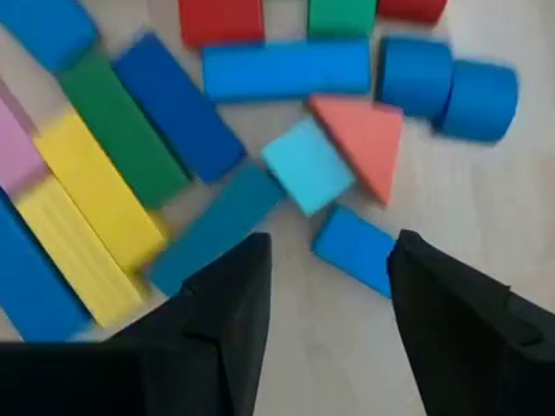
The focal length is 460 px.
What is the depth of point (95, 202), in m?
0.208
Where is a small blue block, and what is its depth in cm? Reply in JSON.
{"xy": [354, 251], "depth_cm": 20.9}
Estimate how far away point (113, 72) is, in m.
0.207
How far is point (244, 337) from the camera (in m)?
0.070
